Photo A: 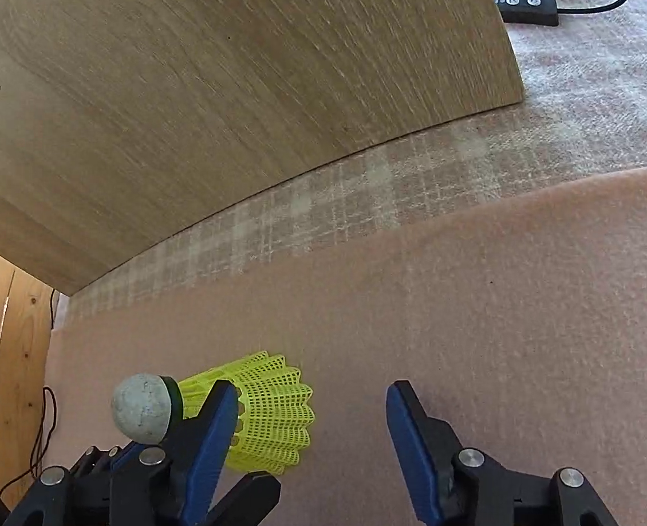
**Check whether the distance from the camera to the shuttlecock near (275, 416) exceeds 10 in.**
no

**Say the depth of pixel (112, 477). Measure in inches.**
2.2

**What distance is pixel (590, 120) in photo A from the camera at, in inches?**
4.4

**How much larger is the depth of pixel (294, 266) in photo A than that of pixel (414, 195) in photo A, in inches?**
1.0

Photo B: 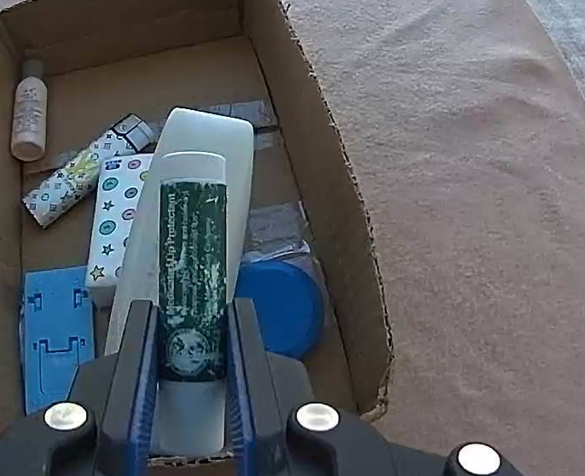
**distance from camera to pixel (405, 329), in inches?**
9.7

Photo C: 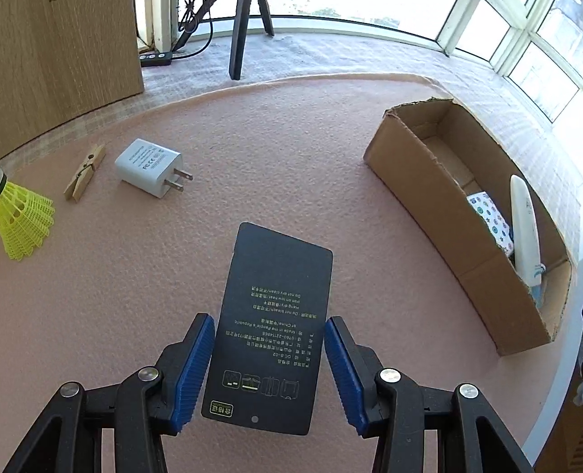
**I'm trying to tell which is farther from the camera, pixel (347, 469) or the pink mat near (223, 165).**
pink mat near (223, 165)

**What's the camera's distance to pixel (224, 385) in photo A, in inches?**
4.0

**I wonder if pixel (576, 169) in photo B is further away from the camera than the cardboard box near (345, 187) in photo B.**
yes

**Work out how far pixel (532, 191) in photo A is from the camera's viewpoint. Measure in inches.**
4.7

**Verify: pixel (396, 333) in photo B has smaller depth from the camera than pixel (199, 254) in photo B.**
no

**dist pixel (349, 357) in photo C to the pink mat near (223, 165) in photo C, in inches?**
7.2

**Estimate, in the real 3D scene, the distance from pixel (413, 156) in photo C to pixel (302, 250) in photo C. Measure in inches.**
5.5

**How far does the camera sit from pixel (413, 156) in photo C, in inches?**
8.1

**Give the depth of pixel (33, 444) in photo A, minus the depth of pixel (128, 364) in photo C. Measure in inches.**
7.6

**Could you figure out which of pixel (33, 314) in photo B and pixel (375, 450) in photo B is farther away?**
pixel (33, 314) in photo B

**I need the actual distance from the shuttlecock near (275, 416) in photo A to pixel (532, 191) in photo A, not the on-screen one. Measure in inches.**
5.3

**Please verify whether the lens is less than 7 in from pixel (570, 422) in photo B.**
no

